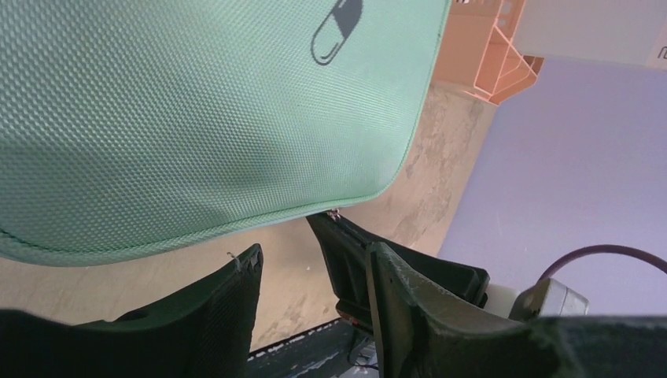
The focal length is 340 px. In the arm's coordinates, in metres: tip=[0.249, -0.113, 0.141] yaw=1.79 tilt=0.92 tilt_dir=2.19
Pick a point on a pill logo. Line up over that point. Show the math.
Pill logo: at (337, 27)
Where the gripper would land: (262, 216)
Gap right in the image ≈ 0.058 m
Gap up in the image ≈ 0.083 m
Image right, in the arm's axes = (cos(yaw), sin(yaw)) = (cos(1.79), sin(1.79)) = (-0.217, 0.976)
Image up, in the arm's axes = (-sin(yaw), cos(yaw)) = (-0.976, -0.217)
Move = gap right * image right + gap up * image up = 0.058 * (-0.217, 0.976) + 0.083 * (-0.976, -0.217) = (-0.094, 0.039) m
Goal = tip + move = (0.249, -0.113) + (-0.094, 0.039) = (0.155, -0.074) m
Length of the move = sqrt((-0.094)^2 + 0.039^2) = 0.102 m
Lined up before moving (within 0.02 m)? 0.102 >= 0.02, so no
